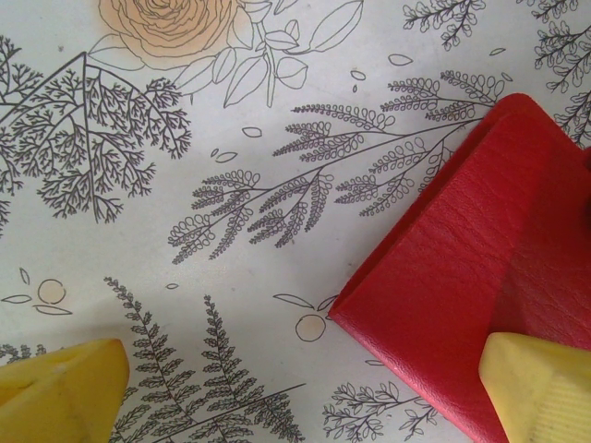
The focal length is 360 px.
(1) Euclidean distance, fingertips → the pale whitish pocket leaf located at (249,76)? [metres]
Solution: 0.08
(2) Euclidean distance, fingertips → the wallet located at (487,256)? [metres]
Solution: 0.05
